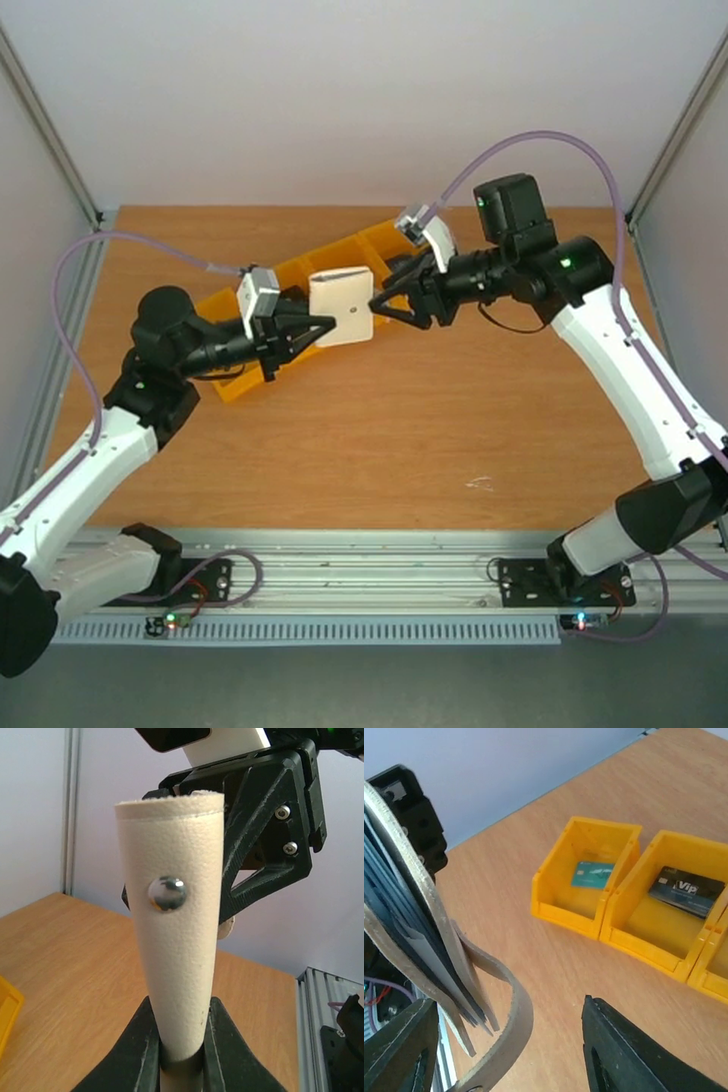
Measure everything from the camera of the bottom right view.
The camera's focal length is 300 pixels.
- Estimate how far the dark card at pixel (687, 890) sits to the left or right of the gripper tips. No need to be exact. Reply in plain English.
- Close to 257 millimetres right.
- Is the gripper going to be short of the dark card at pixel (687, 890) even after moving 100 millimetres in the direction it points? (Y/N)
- Y
